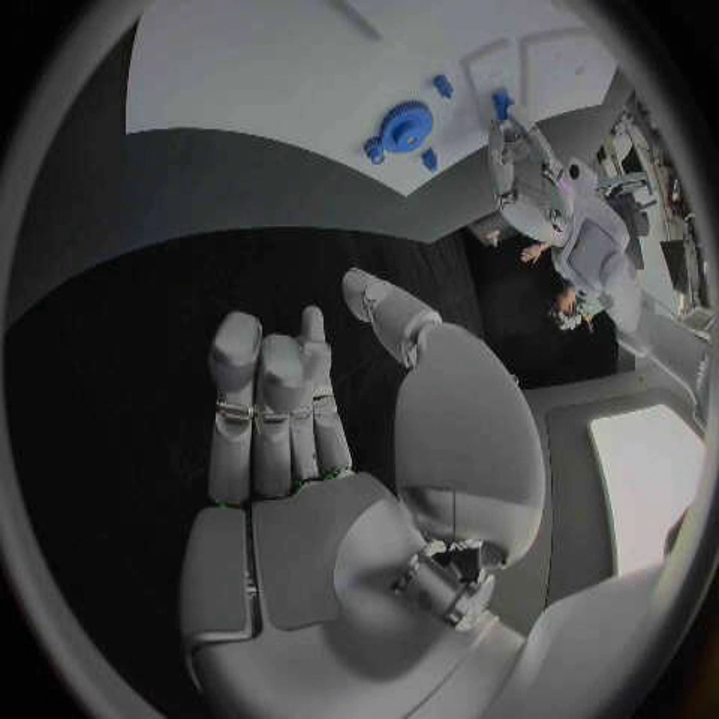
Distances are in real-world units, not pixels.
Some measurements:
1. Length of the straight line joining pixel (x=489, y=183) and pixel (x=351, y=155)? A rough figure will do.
15 inches
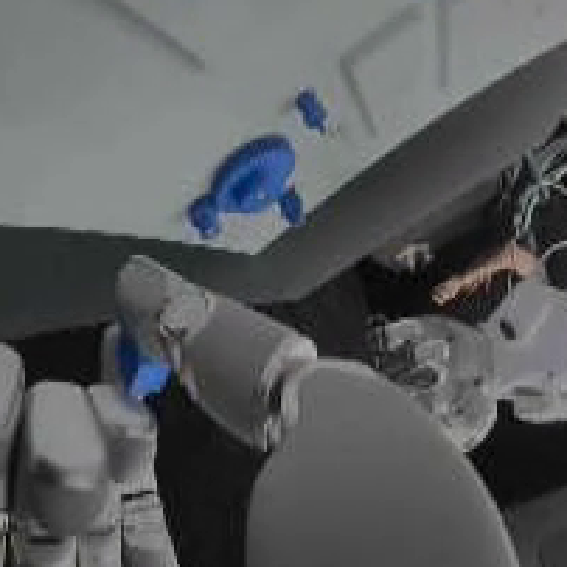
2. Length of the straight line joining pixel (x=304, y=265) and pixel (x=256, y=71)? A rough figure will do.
18 inches
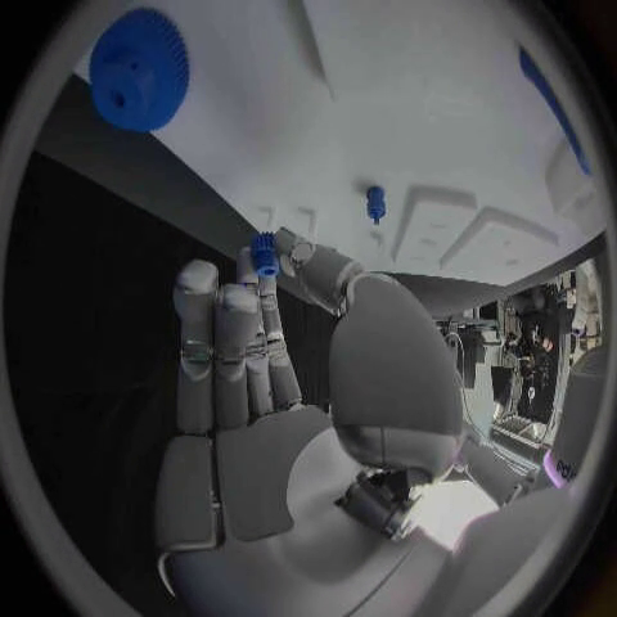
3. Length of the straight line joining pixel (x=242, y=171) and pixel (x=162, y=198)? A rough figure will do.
5 inches
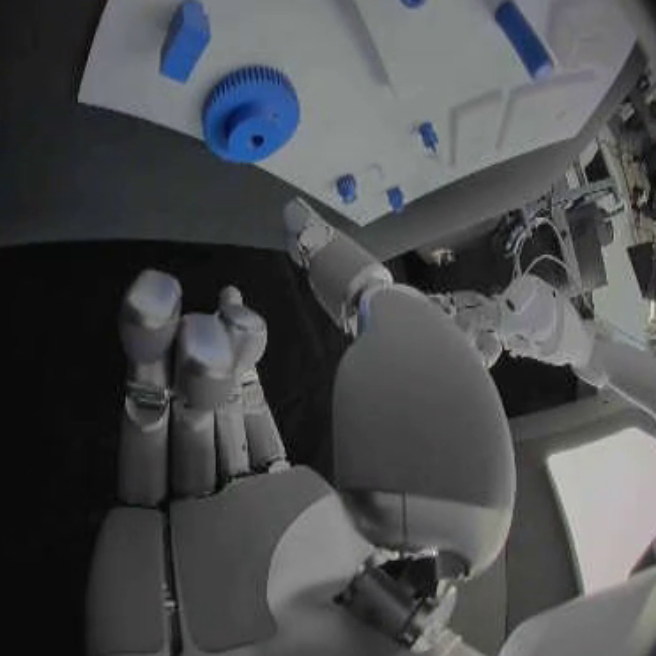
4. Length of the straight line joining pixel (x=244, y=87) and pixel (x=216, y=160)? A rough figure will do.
3 inches
